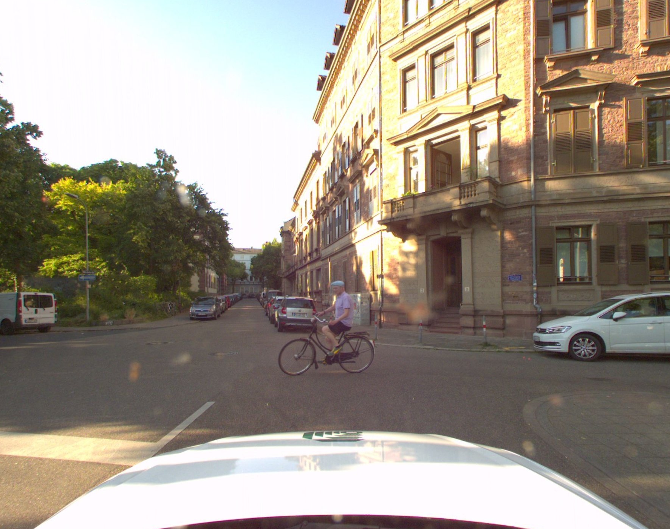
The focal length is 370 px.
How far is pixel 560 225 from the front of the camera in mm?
12813

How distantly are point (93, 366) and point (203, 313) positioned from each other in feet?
55.7

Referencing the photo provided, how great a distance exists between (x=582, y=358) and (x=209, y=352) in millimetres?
9328

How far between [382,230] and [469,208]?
4.65 metres

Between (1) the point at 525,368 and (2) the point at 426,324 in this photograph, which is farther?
(2) the point at 426,324

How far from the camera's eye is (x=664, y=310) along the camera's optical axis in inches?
334

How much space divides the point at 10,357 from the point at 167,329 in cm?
777

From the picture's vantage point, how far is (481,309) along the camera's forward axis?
13.7 metres

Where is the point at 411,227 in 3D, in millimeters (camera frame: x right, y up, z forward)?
(3084, 1434, 15077)

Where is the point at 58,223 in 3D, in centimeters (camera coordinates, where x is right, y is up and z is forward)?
(-2876, 416, 3793)

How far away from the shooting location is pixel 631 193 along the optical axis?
12207 mm

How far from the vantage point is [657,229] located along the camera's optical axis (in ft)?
41.8

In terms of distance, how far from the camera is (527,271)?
42.2 feet

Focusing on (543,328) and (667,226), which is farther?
(667,226)

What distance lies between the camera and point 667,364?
8.05 m

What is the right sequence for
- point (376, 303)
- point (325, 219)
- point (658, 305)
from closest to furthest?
1. point (658, 305)
2. point (376, 303)
3. point (325, 219)

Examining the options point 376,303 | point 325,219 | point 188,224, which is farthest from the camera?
point 188,224

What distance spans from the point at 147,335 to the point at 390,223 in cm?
1103

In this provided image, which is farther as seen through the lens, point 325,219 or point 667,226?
point 325,219

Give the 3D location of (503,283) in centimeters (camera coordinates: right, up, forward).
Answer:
(610, -70, 1340)

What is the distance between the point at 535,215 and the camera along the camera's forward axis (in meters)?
12.9

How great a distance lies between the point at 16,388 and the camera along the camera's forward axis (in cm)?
599

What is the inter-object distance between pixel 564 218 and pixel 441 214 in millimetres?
4011
